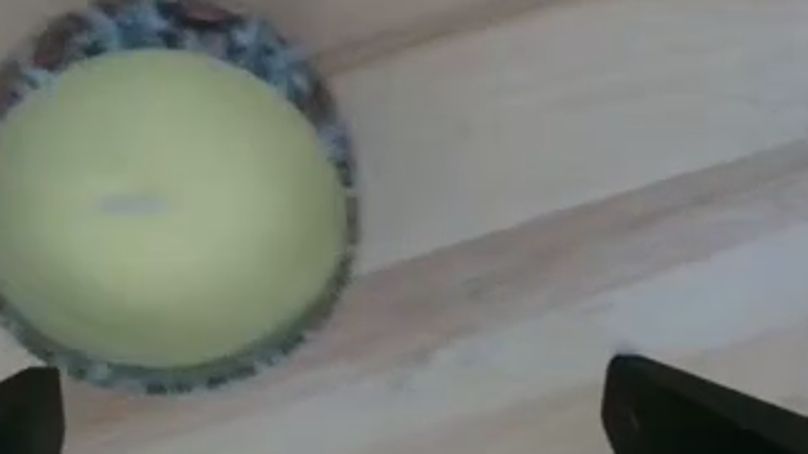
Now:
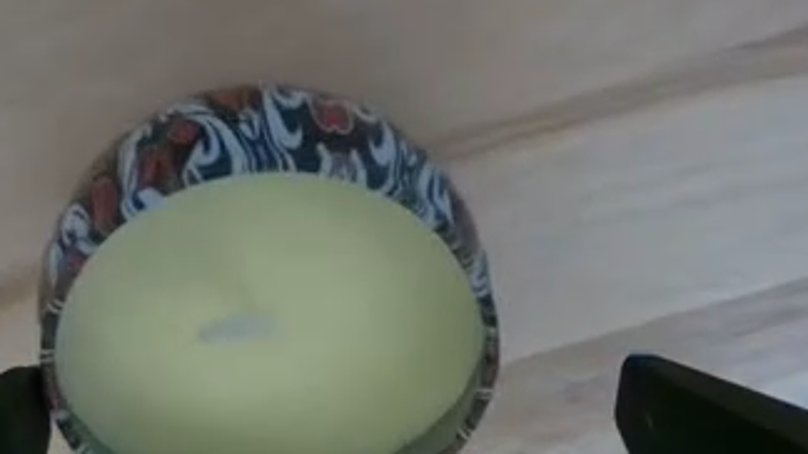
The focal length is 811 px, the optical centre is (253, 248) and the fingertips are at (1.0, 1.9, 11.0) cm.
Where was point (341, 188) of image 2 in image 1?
[204, 61]
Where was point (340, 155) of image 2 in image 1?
[205, 37]
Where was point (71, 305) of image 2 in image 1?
out of view
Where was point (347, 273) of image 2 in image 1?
[229, 144]
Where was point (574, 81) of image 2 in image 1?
out of view
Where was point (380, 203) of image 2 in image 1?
[238, 75]
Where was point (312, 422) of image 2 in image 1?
[209, 291]
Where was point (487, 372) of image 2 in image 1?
[350, 232]
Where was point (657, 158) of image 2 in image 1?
[532, 64]
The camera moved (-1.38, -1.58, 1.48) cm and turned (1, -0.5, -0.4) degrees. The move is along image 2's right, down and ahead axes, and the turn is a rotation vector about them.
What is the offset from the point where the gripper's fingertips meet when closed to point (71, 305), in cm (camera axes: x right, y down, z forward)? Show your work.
Match in image 1: out of view, so can't triangulate
Depth ≈ 10.1 cm
Right of the camera = (x - centre x) * depth / focal length = (71 - 253) * 10.1 / 811 = -2.3 cm
Down from the camera = (y - centre y) * depth / focal length = (305 - 248) * 10.1 / 811 = 0.7 cm
From the fingertips = (right, down, depth) - fingertips = (-2.3, 0.7, 10.1) - (1.0, 1.9, 11.0) = (-3.3, -1.2, -0.9) cm
Is that point where the fingertips would close? maybe
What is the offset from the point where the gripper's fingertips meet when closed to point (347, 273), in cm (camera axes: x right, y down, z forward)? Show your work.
Match in image 1: (229, 144)
Lens distortion: small
With the camera's turn undone = (229, 144) rotated by (-1, 0.5, 0.4) degrees = (237, 158)
Parallax in y = 158 - 273 = -115 px
Pixels from centre = 158 - 248 = -90 px
Depth = (focal length * move down - pixels from centre * move ahead) / parallax = (811 * (-1.58) - (-90) * 1.48) / (-115) = (-1281.38 - (-133.2)) / (-115) = -1148.18 / (-115) = 10.0 cm
Right of the camera = (x - centre x) * depth / focal length = (347 - 253) * 10.0 / 811 = 1.2 cm
Down from the camera = (y - centre y) * depth / focal length = (273 - 248) * 10.0 / 811 = 0.3 cm
From the fingertips = (right, down, depth) - fingertips = (1.2, 0.3, 10.0) - (1.0, 1.9, 11.0) = (0.2, -1.6, -1.0) cm
Is that point where the fingertips would close? no
